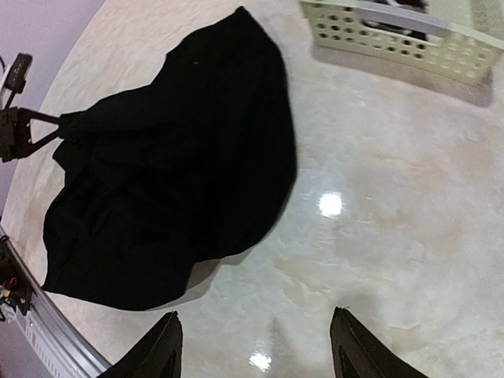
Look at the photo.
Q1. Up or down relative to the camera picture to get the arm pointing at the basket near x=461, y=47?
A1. up

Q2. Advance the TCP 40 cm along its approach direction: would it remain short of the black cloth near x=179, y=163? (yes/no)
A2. no

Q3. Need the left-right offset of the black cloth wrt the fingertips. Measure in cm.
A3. 7.1 cm to the left

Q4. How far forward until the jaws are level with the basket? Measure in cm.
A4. 13.9 cm

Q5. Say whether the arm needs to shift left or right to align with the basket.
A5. right

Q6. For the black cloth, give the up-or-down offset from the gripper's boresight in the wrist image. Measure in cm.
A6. 0.3 cm up

